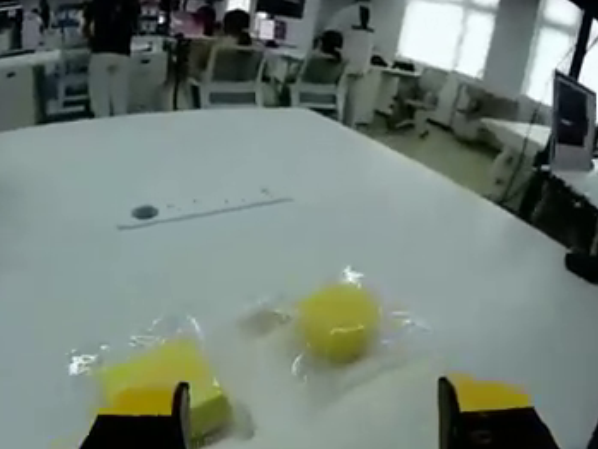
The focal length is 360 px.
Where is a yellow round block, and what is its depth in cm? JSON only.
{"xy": [340, 314], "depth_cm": 34.1}
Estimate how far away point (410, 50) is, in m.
5.235
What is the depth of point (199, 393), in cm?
23.3
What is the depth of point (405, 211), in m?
0.655
